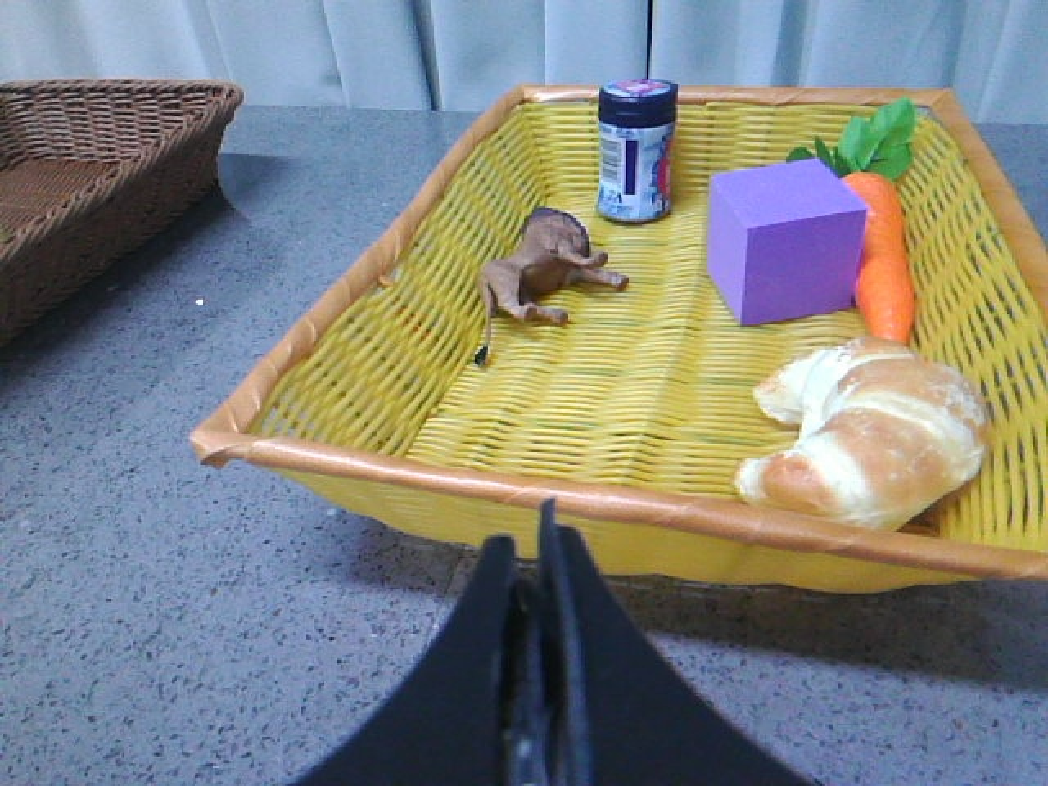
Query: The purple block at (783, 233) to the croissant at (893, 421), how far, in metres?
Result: 0.137
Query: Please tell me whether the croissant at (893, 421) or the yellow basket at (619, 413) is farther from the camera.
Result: yellow basket
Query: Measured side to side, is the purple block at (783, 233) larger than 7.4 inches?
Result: no
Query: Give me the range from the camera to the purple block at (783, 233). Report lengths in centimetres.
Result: 38.7
